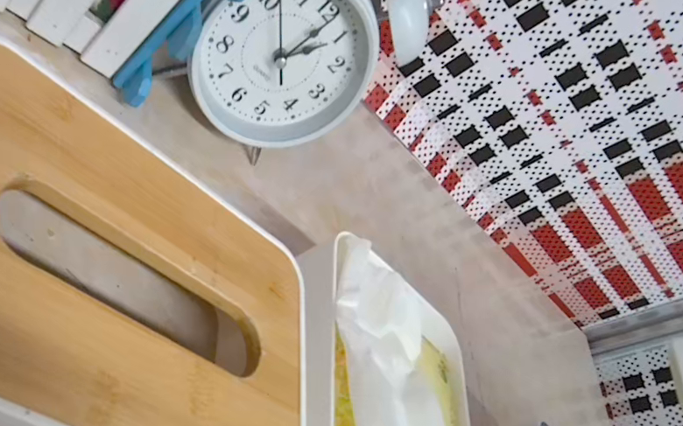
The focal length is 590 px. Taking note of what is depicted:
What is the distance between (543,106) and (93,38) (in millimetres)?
520

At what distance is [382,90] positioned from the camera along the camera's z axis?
2.209 feet

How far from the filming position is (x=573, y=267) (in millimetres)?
871

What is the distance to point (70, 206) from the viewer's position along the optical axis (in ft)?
0.620

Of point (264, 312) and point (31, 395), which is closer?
point (31, 395)

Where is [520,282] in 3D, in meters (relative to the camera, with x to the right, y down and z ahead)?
(0.195, 0.082, 0.784)

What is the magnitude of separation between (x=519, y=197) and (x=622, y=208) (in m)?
0.113

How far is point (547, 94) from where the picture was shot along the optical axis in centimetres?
69.7

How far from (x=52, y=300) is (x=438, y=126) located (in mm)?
588

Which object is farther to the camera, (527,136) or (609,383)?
(609,383)

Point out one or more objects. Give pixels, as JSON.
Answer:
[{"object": "bamboo lid", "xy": [86, 289]}]

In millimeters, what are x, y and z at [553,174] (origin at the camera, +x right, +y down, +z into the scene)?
(218, -33, 770)

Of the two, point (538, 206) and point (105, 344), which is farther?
point (538, 206)

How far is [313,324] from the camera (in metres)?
0.285

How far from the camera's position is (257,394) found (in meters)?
0.225

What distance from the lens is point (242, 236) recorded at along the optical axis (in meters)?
0.260

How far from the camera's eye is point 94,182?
19.9 cm

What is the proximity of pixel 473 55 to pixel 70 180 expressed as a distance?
529 mm
